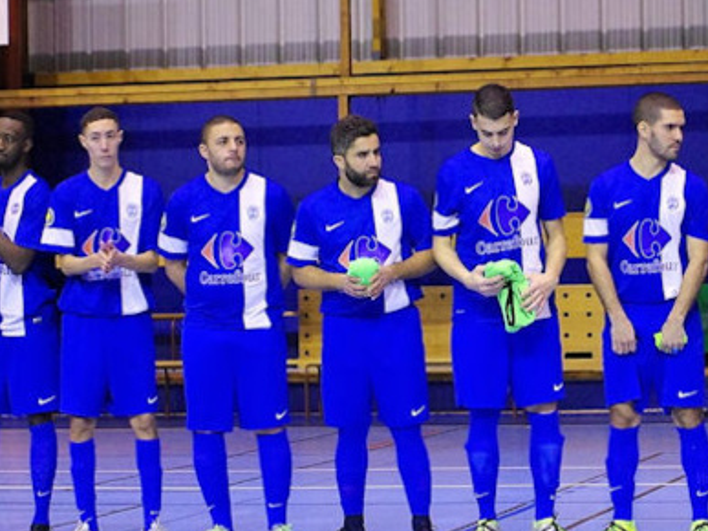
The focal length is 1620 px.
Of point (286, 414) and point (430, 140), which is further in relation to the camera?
point (430, 140)

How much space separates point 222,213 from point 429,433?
8905 mm

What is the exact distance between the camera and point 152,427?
26.4ft

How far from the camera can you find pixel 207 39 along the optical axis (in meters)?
20.0

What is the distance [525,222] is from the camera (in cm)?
768

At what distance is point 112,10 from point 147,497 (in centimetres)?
1318

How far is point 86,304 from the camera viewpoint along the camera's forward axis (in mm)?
7957

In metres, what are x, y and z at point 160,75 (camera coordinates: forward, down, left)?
(20.03, -2.31, 2.37)

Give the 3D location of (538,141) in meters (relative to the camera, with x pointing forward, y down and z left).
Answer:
(18.87, -1.44, -2.15)

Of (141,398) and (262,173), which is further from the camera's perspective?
(262,173)

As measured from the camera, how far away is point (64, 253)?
8.05 metres

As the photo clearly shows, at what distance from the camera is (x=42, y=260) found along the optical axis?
8238 millimetres

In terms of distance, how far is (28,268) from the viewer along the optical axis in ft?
26.8

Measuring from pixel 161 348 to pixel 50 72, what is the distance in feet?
12.4

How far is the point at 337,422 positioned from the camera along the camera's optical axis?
7.72 meters

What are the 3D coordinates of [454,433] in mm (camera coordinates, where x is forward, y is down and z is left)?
(16229, 1677, -1007)

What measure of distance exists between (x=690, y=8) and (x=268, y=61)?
5083mm

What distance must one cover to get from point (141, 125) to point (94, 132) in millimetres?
12072

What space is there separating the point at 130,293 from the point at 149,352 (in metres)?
0.30

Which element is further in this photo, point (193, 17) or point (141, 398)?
point (193, 17)

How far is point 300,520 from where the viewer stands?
9.11 meters

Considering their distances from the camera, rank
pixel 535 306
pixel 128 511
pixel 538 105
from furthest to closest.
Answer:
pixel 538 105
pixel 128 511
pixel 535 306

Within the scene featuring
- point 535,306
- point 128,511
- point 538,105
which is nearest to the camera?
point 535,306
